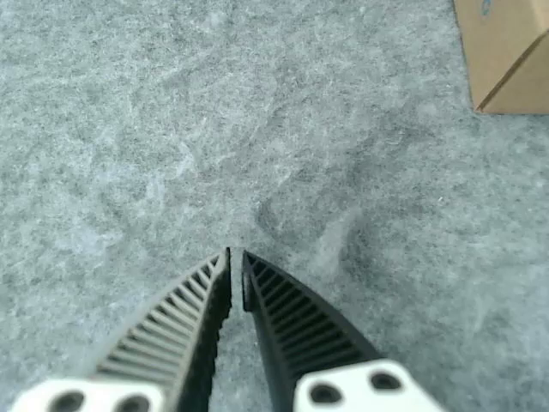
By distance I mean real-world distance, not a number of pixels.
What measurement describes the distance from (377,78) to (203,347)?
0.473 feet

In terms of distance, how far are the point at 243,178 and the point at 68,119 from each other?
0.283 feet

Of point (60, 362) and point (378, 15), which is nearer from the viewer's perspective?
point (60, 362)

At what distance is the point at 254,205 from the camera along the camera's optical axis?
0.527 feet

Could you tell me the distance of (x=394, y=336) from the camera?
14.2 cm

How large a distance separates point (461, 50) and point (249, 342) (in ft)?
0.537

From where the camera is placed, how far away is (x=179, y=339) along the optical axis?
0.090 m

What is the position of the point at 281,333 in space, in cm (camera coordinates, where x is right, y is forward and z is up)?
(0.2, 9.4, -3.0)

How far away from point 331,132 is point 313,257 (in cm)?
5.7

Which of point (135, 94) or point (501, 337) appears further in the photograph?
point (135, 94)

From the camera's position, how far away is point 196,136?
173mm

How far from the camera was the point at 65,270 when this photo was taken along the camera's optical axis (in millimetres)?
155

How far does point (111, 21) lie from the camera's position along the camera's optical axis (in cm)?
19.7

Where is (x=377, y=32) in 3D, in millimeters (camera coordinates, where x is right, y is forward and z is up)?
(51, 189, 86)

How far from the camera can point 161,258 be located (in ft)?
0.506

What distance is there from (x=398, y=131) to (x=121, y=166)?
122 mm

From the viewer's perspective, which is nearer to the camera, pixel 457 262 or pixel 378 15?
pixel 457 262

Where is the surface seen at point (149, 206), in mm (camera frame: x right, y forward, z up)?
(-52, 162, 1)

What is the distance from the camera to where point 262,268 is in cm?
12.6

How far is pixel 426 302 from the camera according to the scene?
14.6cm

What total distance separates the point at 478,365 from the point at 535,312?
0.099 ft
